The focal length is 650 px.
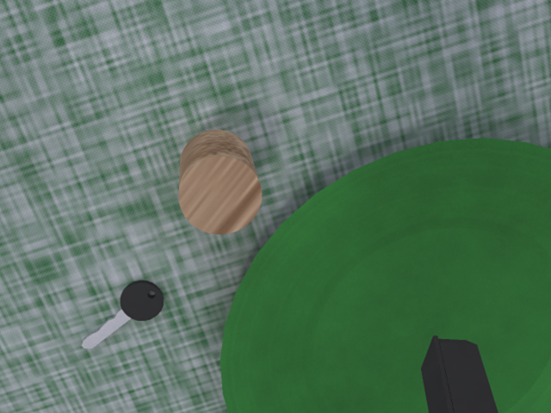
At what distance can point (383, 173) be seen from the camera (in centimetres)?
29.7

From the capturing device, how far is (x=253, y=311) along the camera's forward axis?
0.316m

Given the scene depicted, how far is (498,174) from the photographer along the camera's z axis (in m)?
0.307

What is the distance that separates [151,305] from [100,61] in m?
0.121

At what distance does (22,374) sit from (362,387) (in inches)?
7.07

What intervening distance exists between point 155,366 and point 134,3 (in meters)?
0.183

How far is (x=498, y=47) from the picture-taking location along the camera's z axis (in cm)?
29.9

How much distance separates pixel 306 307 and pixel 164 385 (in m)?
0.088

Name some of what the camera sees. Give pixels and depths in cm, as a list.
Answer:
- cylinder (218, 182): 26.1 cm
- plate (425, 274): 33.3 cm
- key (131, 308): 32.0 cm

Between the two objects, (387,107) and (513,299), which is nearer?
(387,107)

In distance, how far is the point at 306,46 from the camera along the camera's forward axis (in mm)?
287

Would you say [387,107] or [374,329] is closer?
[387,107]

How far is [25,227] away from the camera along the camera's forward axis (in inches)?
11.86

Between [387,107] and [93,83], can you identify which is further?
[387,107]

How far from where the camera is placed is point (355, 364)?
0.348 m

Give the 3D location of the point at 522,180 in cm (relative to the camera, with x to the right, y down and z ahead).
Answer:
(11.5, -1.2, 31.0)

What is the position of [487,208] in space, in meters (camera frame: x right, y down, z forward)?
(0.102, 0.001, 0.319)

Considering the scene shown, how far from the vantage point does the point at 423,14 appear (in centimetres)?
28.9
